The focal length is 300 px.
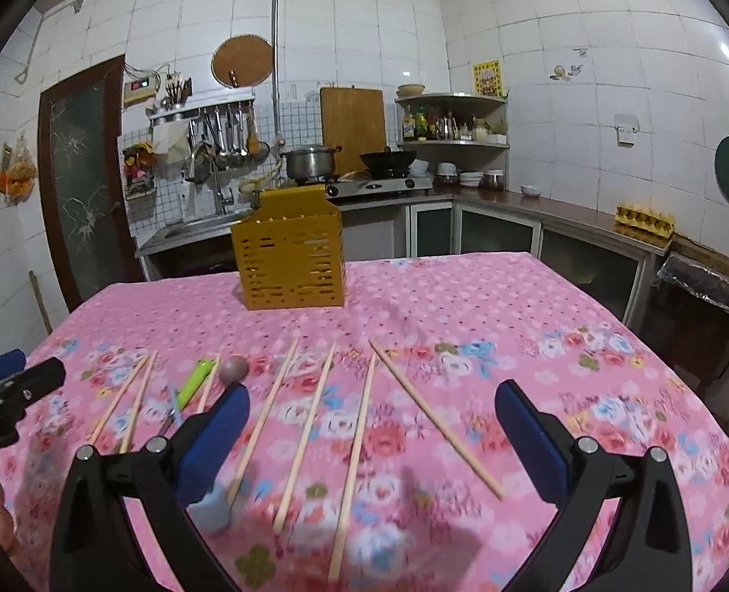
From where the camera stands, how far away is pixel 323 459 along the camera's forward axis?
0.199 m

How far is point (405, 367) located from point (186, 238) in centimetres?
102.5

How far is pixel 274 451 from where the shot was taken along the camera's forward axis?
0.671 feet

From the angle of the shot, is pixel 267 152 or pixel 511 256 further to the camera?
pixel 267 152

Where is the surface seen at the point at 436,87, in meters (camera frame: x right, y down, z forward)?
(0.534, -1.582, 1.797)

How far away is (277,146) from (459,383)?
5.330 feet

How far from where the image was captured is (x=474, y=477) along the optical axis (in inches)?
6.72

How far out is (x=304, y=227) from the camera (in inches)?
14.95

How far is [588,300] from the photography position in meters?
0.376

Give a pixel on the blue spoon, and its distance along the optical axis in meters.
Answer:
[211,507], 0.134 meters

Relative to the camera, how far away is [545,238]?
1.079 m

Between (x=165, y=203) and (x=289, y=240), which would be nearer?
(x=289, y=240)

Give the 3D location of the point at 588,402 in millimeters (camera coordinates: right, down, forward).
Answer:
(211, 101, 208)

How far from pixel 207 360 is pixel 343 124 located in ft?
5.668

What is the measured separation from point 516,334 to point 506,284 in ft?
0.491

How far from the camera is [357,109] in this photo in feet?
5.262

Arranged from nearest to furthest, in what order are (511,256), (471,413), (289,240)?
(471,413), (289,240), (511,256)

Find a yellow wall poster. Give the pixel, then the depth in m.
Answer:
[488, 78], 1.515 m

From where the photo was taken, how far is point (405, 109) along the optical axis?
174.6cm
